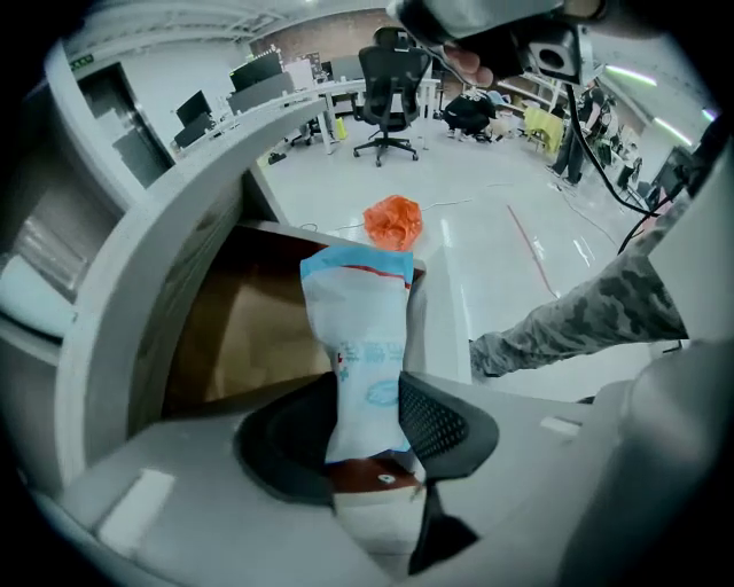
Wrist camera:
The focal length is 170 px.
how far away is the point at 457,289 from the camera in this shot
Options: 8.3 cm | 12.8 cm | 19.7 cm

12.8 cm

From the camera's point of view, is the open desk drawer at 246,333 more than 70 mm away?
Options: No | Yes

Yes

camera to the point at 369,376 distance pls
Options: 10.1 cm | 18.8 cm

10.1 cm

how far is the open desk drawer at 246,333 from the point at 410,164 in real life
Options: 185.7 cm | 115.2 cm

185.7 cm

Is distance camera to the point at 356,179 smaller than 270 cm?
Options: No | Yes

Yes

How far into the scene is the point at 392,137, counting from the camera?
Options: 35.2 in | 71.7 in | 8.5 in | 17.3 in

71.7 in

